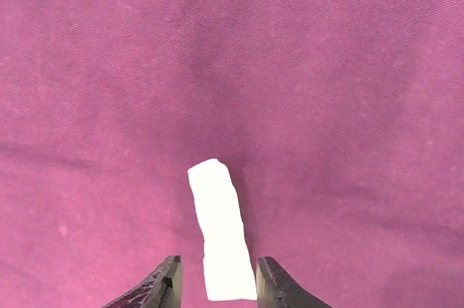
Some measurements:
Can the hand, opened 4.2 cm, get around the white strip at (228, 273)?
yes
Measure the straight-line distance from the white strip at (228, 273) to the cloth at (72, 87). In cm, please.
~10.4 cm
